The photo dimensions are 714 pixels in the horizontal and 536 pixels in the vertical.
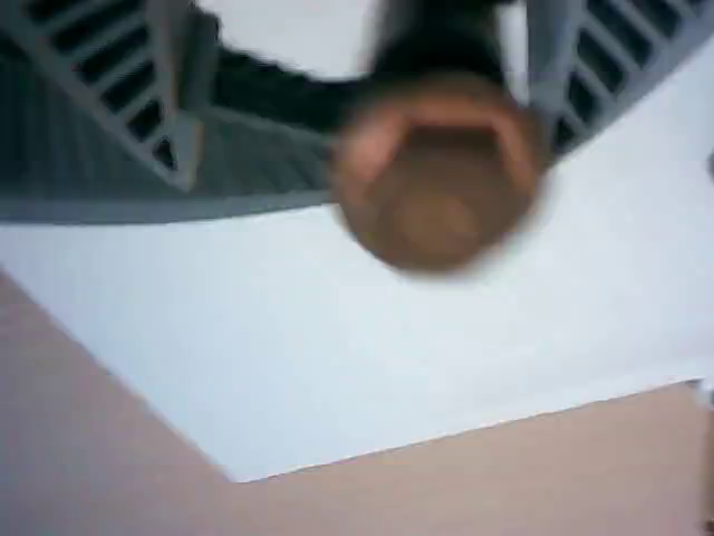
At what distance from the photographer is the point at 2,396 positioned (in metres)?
0.23

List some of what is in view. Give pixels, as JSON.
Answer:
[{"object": "copper bolt", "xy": [438, 184]}, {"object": "dark sleeve", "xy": [441, 39]}]

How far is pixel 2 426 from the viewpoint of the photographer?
0.23 meters
